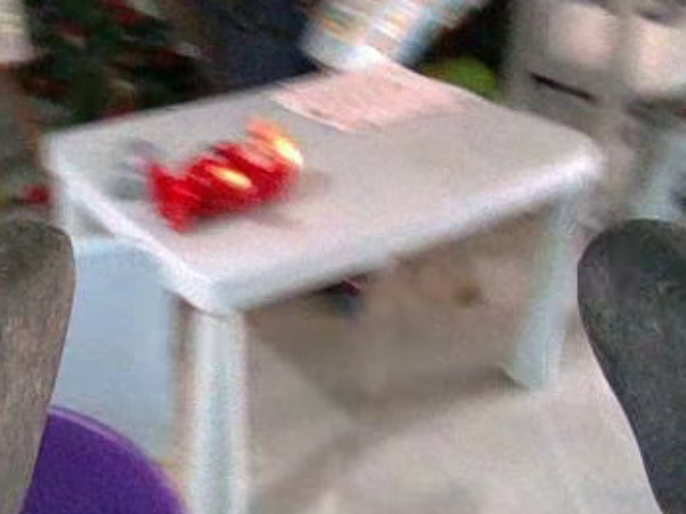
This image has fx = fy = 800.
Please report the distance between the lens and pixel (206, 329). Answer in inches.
36.4 in
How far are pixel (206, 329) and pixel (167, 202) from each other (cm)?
15.7 cm
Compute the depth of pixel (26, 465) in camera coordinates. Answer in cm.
8.2 cm
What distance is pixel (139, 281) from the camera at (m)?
0.611 m
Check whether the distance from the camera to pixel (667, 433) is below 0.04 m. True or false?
False
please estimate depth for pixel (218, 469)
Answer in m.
0.995 m
